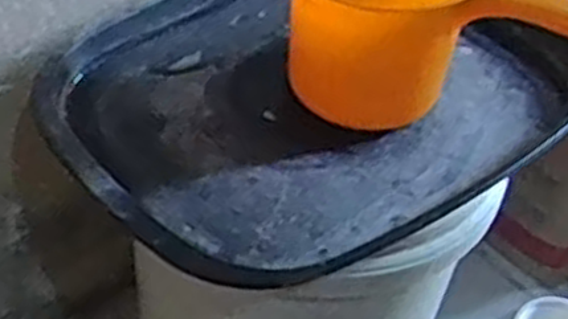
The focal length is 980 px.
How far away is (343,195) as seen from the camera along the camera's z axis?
2.221 ft

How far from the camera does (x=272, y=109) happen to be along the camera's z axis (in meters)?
0.730

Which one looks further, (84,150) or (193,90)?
(193,90)

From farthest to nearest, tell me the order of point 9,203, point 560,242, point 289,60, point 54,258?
point 560,242 > point 54,258 > point 9,203 > point 289,60

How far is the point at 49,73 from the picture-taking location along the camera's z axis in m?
0.693

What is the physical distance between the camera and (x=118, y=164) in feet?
2.160

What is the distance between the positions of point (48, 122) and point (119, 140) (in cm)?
5.1

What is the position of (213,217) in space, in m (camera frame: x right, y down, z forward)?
(-0.047, 0.039, 0.650)

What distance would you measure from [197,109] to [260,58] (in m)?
0.067

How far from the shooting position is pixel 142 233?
60.8 centimetres

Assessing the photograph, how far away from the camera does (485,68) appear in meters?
0.811

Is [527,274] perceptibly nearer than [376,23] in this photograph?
No

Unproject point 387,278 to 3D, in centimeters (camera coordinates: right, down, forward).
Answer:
(7.2, 8.4, 69.4)

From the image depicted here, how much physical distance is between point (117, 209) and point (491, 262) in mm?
629

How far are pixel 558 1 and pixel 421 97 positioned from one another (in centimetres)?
11.7

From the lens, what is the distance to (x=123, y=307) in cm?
98.4

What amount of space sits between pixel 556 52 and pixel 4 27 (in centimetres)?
44.4

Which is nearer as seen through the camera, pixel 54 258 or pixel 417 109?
pixel 417 109

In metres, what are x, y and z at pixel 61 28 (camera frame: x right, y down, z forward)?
(-0.175, -0.103, 0.763)

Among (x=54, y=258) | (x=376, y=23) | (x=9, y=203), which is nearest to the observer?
(x=376, y=23)

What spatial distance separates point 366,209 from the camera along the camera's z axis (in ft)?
2.202

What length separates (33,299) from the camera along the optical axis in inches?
37.86
